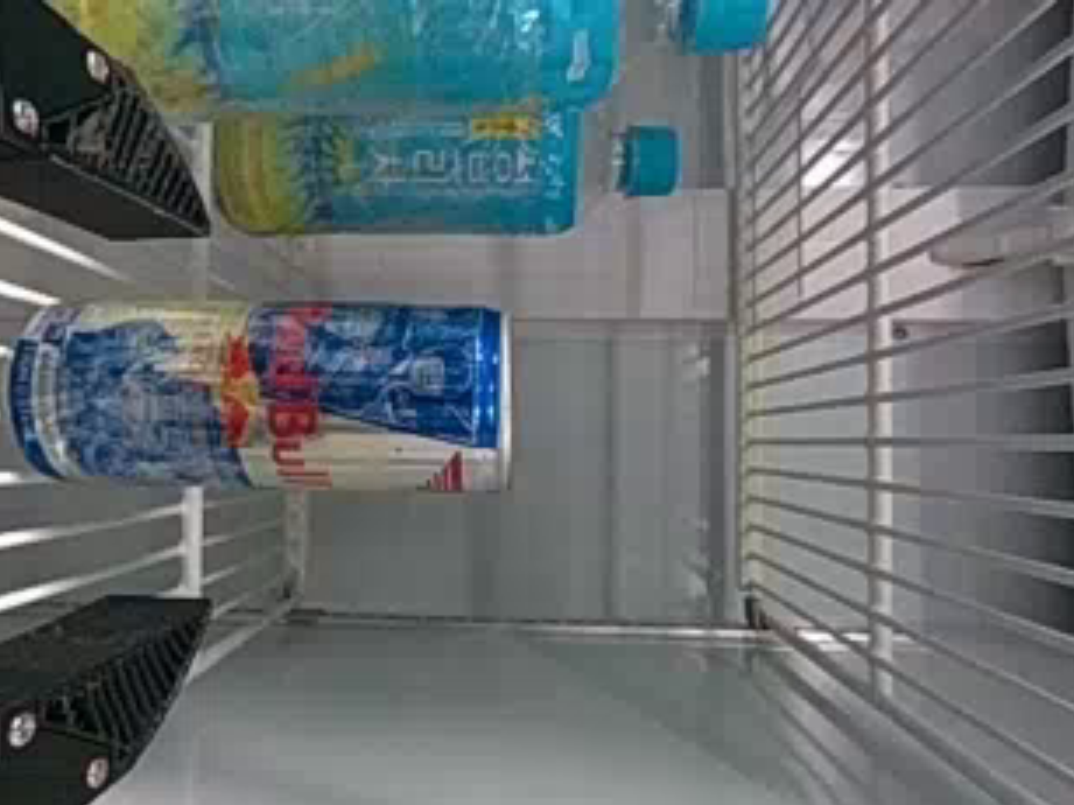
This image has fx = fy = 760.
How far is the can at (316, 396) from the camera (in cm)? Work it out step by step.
Physical size ≈ 13.1 cm
Endpoints: (8, 392), (508, 400)
Size in the image = √((508 - 8)² + (400 - 392)²) = 500 px
Depth = focal length × physical size / size in the image = 760 × 13.1 / 500 = 19.9 cm
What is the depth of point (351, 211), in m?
0.34
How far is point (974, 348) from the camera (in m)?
0.47
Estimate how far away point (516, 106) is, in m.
0.22
